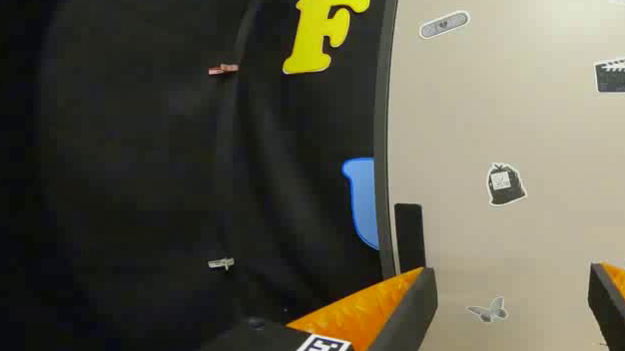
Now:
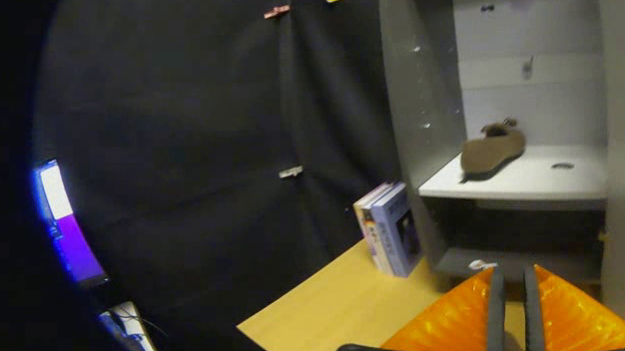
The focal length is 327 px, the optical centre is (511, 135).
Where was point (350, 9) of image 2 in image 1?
[308, 87]
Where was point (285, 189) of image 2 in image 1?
[211, 284]
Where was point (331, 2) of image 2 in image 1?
[287, 74]
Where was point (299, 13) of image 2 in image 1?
[247, 78]
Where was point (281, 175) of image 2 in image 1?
[209, 264]
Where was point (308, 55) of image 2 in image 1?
[250, 130]
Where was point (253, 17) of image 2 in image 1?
[199, 68]
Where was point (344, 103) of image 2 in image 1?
[287, 197]
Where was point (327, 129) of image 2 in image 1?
[264, 222]
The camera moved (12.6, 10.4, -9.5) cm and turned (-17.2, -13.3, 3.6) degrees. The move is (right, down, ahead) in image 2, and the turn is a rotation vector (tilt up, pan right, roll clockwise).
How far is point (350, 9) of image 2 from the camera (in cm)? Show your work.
In image 1: (308, 87)
Lens distortion: too large to triangulate
Estimated depth: about 89.5 cm
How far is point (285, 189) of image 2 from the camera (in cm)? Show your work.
In image 1: (211, 284)
Lens distortion: too large to triangulate
Estimated depth: about 94.8 cm
